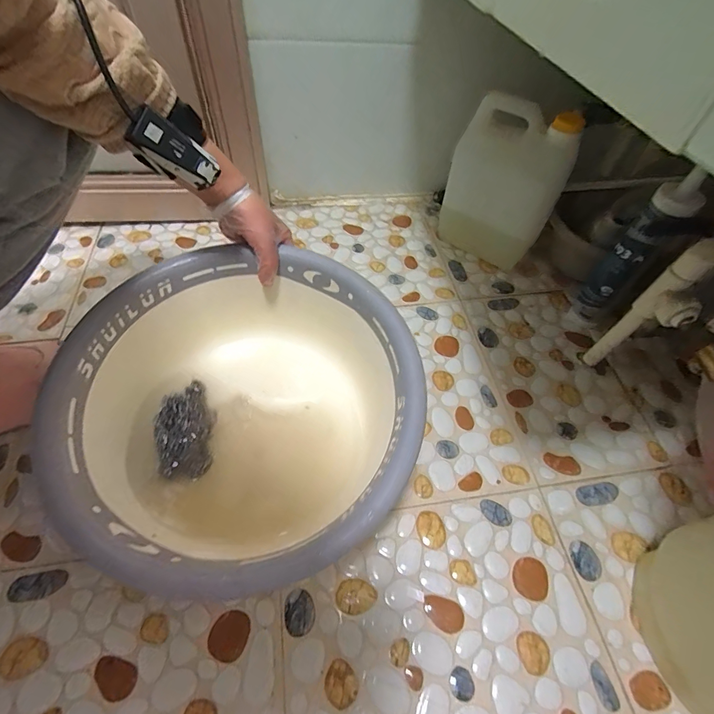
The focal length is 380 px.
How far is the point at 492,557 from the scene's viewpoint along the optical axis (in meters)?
0.403

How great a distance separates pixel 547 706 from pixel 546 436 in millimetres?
263

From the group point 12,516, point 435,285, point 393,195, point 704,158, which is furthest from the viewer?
point 393,195

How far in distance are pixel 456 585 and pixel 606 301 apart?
42.8 cm

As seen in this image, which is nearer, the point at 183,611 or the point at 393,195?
the point at 183,611

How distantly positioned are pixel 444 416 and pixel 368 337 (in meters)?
0.149

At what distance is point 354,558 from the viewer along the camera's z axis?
15.55 inches

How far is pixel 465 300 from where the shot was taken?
24.19 inches

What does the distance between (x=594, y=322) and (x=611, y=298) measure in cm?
5.4

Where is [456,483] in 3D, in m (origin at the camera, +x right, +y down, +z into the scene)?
(0.116, 0.146, 0.446)

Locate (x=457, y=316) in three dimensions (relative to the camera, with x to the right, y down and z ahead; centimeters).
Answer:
(15.4, -6.2, 59.0)

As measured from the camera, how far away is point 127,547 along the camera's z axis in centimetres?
30.1

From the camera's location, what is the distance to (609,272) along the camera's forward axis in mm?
513

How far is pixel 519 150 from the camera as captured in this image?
534 mm

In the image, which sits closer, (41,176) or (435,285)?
(41,176)

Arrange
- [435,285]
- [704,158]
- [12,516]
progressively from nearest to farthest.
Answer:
1. [704,158]
2. [12,516]
3. [435,285]

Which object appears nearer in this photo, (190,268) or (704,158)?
(704,158)

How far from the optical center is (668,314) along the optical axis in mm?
421

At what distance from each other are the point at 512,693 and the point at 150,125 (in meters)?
0.568

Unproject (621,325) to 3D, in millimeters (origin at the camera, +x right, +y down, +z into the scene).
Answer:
(332, -40, 484)

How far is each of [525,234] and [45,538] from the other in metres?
0.713

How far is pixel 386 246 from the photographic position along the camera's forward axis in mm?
683

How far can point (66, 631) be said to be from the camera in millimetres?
355
